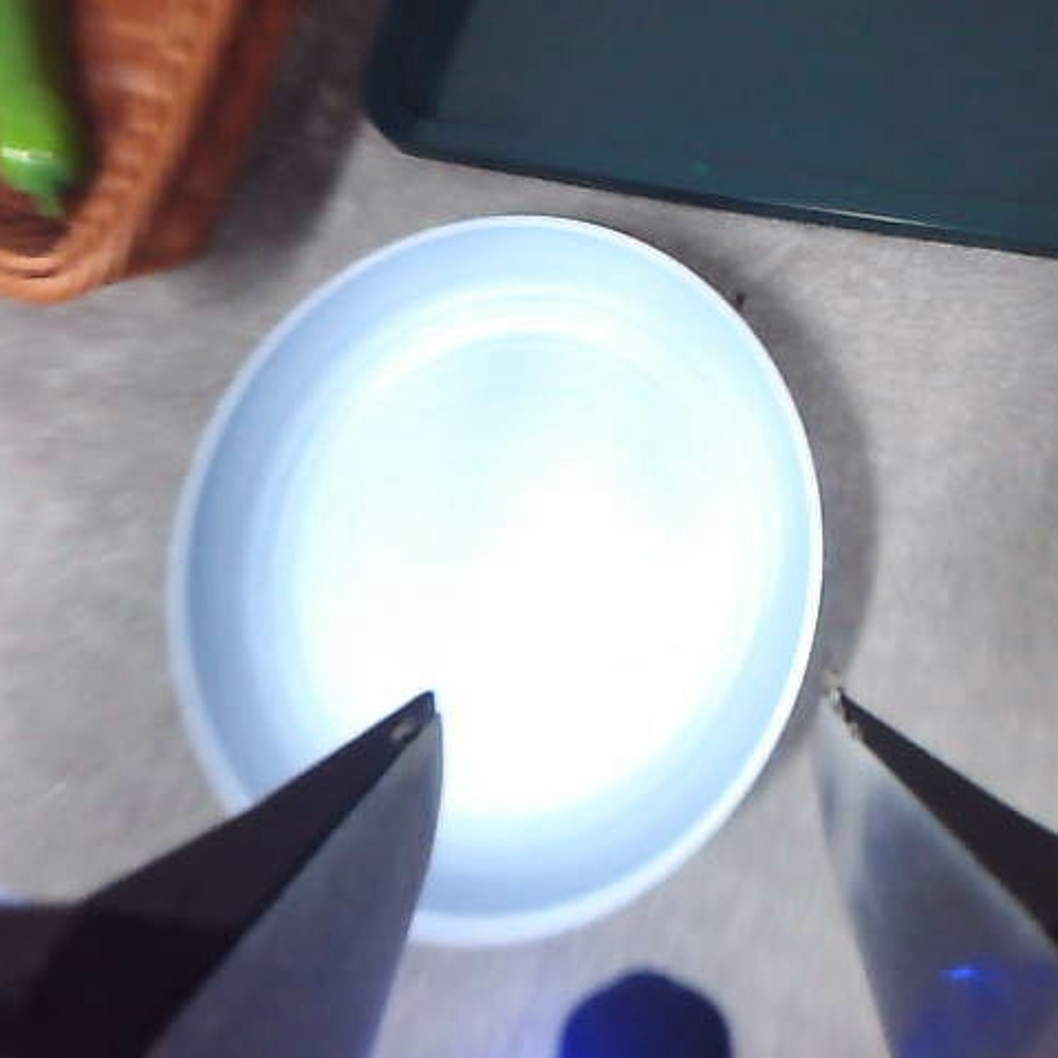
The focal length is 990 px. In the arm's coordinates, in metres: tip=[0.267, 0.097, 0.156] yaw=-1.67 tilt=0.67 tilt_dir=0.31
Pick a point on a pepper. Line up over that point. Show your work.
Pepper: at (31, 122)
Going straight down, the gripper lands at: (772, 741)
Error right in the image ~ -0.246 m
Error up in the image ~ 0.206 m
Image right, in the arm's axes = (cos(yaw), sin(yaw)) = (cos(-1.67), sin(-1.67)) = (-0.099, -0.995)
Image up, in the arm's axes = (-sin(yaw), cos(yaw)) = (0.995, -0.099)
Move = error right * image right + error up * image up = -0.246 * (-0.099, -0.995) + 0.206 * (0.995, -0.099) = (0.229, 0.224) m
Target = tip + move = (0.267, 0.097) + (0.229, 0.224) = (0.496, 0.321) m
Distance to move = sqrt(0.229**2 + 0.224**2) = 0.320 m
Already lined up (within 0.02 m)? 0.320 >= 0.02, so no
